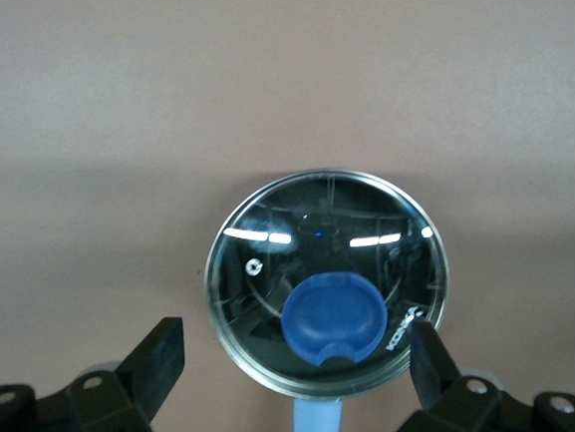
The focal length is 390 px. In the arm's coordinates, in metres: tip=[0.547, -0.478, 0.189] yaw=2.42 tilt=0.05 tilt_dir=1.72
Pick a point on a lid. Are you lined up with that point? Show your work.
Lid: pixel (335, 241)
Where the gripper would land: (300, 293)
Error right in the picture ≈ 0.024 m
Error up in the picture ≈ 0.018 m
Picture right, in the arm's axes = (cos(yaw), sin(yaw)) = (cos(2.42), sin(2.42)) = (-0.751, 0.661)
Picture up, in the arm's axes = (-sin(yaw), cos(yaw)) = (-0.661, -0.751)
Move = error right * picture right + error up * picture up = 0.024 * (-0.751, 0.661) + 0.018 * (-0.661, -0.751) = (-0.030, 0.002) m
Goal = tip + move = (0.547, -0.478) + (-0.030, 0.002) = (0.517, -0.476) m
Distance to move = sqrt((-0.030)^2 + 0.002^2) = 0.030 m
Lined up (within 0.02 m)? 0.030 >= 0.02, so no
